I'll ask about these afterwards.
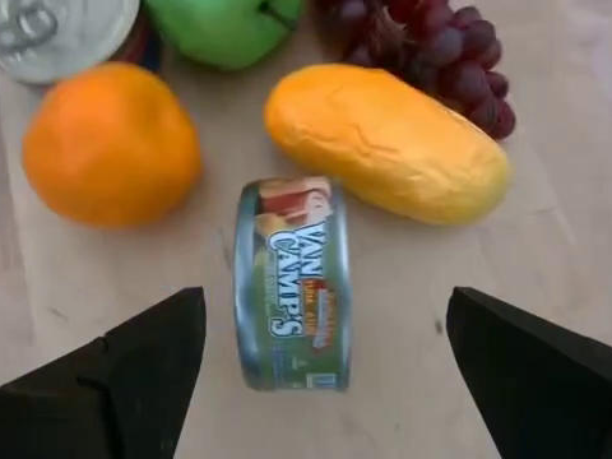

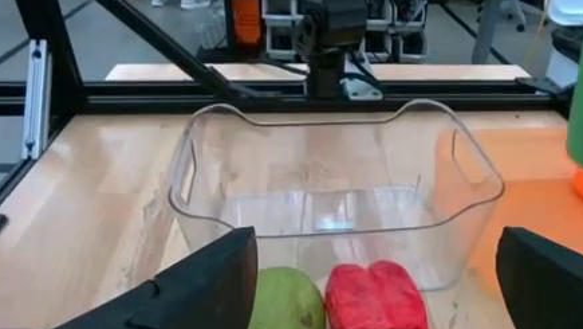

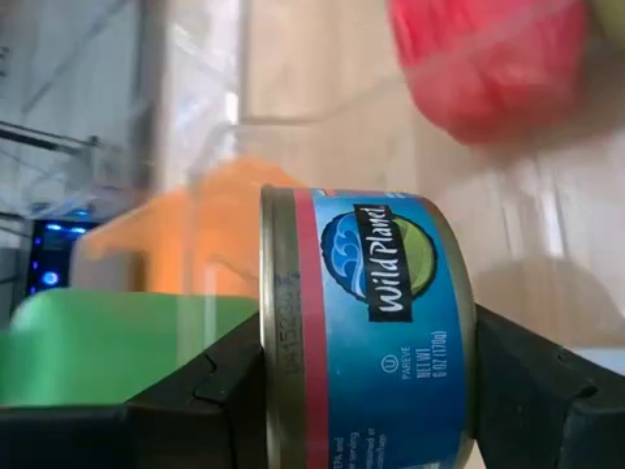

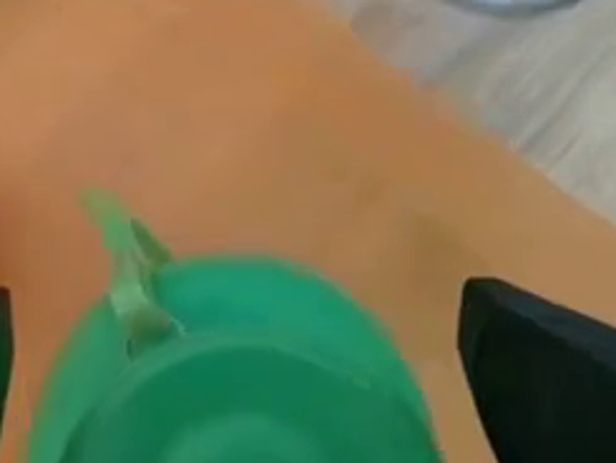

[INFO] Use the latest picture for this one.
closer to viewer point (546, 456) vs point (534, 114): point (546, 456)
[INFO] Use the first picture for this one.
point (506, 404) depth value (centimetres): 8.2
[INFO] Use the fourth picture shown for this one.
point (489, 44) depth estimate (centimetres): 29.3
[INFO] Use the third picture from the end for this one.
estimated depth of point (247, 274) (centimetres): 9.6
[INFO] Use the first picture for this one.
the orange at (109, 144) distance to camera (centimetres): 15.8
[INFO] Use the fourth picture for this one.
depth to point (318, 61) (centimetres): 28.3
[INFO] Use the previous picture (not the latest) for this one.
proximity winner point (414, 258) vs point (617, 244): point (414, 258)
